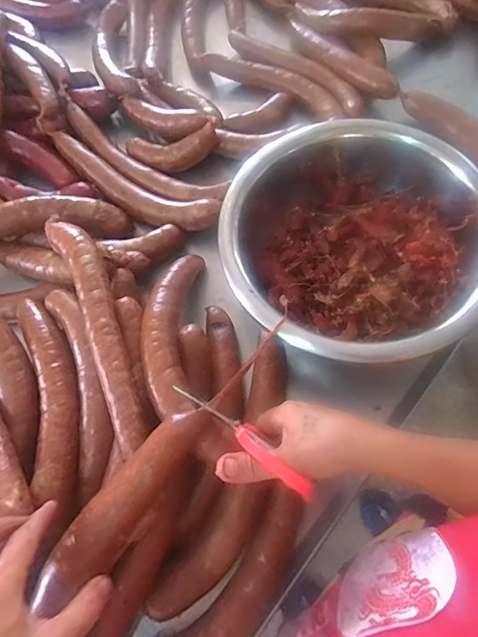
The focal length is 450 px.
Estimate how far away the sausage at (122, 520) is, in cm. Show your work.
Edges: (196, 410), (37, 617)
Physical size ≈ 21.2 cm
Apparent size = √((196 − 37)² + (617 − 410)²) = 261 px
Depth = focal length × physical size ÷ apparent size = 450 × 21.2 ÷ 261 = 36.6 cm
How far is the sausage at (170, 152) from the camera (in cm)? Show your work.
Edges: (129, 154), (217, 136)
Physical size ≈ 12.7 cm
Apparent size = √((217 − 129)² + (154 − 136)²) = 90 px
Depth = focal length × physical size ÷ apparent size = 450 × 12.7 ÷ 90 = 63.5 cm
